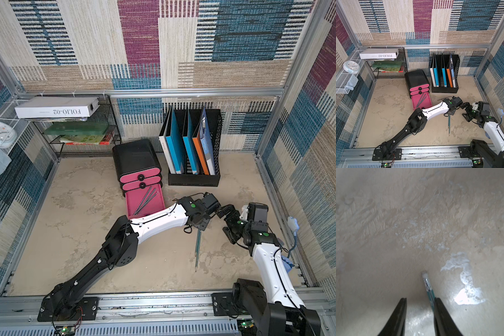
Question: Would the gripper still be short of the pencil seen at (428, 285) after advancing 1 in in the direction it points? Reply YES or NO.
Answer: NO

